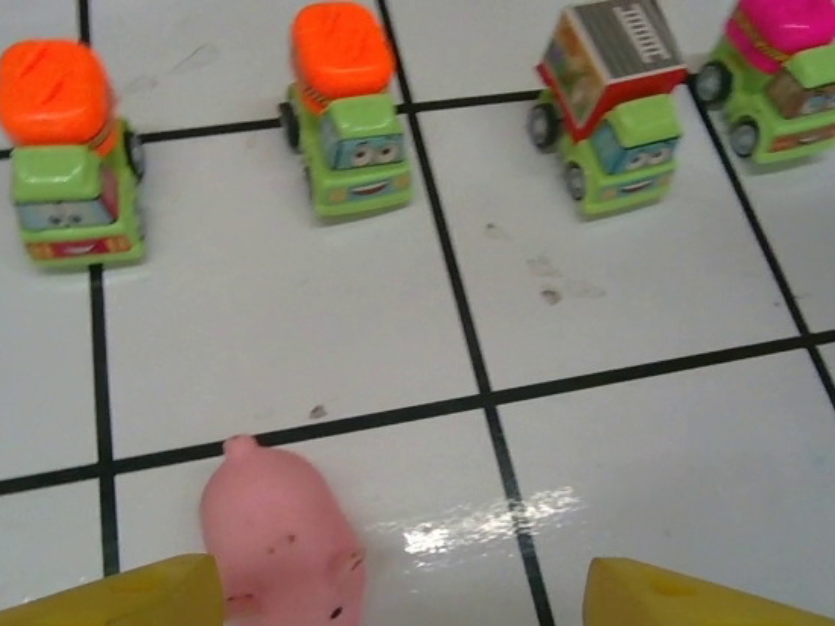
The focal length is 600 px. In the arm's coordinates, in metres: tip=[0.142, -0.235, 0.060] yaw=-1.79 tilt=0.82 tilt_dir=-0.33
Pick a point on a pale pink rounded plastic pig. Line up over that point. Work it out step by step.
Pale pink rounded plastic pig: at (284, 544)
Going straight down, the gripper lands at: (376, 586)
Offset right in the image ≈ -0.021 m
Offset up in the image ≈ 0.009 m
Image right, in the arm's axes = (cos(yaw), sin(yaw)) = (cos(-1.79), sin(-1.79)) = (-0.217, -0.976)
Image up, in the arm's axes = (-sin(yaw), cos(yaw)) = (0.976, -0.217)
Move = offset right × image right + offset up × image up = -0.021 × (-0.217, -0.976) + 0.009 × (0.976, -0.217) = (0.013, 0.019) m
New position = tip + move = (0.142, -0.235) + (0.013, 0.019) = (0.155, -0.216) m
Length of the move = √(0.013² + 0.019²) = 0.023 m
Lined up before the move (within 0.02 m)? 0.023 ≥ 0.02, so no
